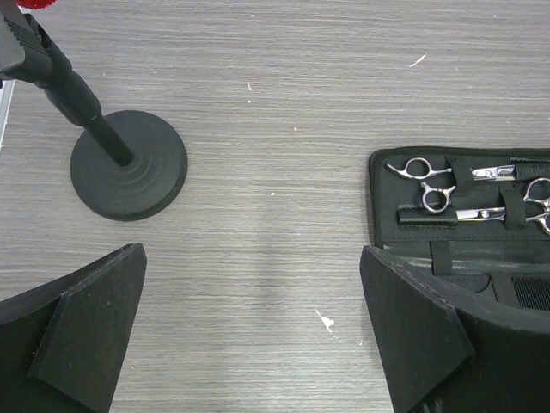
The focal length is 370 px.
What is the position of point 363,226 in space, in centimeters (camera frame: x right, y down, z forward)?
(8.4, 1.9, 35.7)

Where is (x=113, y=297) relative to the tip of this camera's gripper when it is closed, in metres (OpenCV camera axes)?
(-0.041, 0.010, -0.035)

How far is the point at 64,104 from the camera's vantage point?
22.2 cm

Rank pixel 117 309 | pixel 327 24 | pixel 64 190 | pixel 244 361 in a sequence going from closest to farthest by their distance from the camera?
1. pixel 117 309
2. pixel 244 361
3. pixel 64 190
4. pixel 327 24

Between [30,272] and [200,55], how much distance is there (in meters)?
0.271

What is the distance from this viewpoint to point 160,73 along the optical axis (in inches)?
15.08

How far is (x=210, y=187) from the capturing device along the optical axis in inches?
14.03

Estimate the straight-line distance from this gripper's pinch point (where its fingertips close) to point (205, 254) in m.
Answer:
0.201

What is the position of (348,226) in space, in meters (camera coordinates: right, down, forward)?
(0.069, 0.019, 0.356)

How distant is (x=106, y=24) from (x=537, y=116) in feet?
1.544

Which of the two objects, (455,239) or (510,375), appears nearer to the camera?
(510,375)

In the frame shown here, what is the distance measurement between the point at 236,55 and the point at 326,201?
0.604 ft

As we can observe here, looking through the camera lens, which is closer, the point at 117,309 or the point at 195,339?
the point at 117,309

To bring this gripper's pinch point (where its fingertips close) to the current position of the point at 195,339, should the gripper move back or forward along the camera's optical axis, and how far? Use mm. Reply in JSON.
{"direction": "forward", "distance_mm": 173}

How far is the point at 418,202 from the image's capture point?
35.9cm

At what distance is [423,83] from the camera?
15.77 inches

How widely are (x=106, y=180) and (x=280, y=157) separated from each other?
165 mm

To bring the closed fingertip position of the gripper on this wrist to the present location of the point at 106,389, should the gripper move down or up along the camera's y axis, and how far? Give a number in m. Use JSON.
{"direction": "down", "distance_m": 0.036}

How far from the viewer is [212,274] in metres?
0.337

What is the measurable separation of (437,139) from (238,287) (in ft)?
0.818

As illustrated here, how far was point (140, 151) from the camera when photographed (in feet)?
1.126

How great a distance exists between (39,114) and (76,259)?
15.5cm

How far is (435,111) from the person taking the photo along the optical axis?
39.3cm

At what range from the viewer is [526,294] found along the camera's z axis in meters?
0.335

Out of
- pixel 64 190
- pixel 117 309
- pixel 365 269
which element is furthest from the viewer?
pixel 64 190

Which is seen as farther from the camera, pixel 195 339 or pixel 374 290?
pixel 195 339

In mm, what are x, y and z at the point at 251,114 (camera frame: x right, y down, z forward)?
(-25, -93, 378)
